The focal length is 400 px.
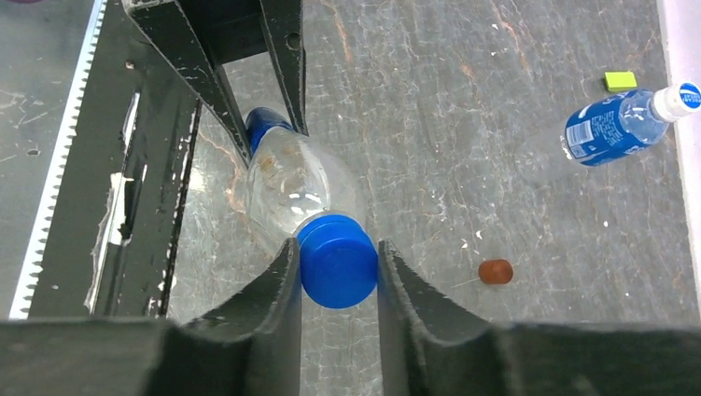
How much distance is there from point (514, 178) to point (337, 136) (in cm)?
24.5

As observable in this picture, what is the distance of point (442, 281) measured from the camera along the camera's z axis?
0.480m

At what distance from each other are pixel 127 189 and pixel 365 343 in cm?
30.0

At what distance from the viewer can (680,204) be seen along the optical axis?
604 mm

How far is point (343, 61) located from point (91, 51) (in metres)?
0.286

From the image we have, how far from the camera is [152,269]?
0.404m

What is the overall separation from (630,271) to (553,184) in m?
0.162

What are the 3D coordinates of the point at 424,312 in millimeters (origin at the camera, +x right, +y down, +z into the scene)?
(15, 23, 81)

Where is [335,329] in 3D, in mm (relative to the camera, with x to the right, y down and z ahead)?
(-16, 143, 436)

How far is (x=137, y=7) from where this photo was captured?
162mm

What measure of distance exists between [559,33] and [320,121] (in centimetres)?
41.4

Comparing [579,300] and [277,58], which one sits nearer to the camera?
[277,58]

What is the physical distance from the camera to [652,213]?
586 millimetres

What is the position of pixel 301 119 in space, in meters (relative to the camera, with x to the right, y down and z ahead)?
(-0.028, -0.045, 0.231)

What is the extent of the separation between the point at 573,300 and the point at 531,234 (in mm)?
100

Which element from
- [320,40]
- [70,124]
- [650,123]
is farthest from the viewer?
[320,40]

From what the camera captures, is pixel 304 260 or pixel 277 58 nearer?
pixel 304 260

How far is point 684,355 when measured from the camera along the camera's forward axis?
33 mm

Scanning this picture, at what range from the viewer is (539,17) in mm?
617

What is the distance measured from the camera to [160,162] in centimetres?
42.8

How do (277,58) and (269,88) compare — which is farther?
(269,88)

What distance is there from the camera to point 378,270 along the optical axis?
0.127 meters

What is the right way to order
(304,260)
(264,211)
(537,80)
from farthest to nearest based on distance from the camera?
1. (537,80)
2. (264,211)
3. (304,260)
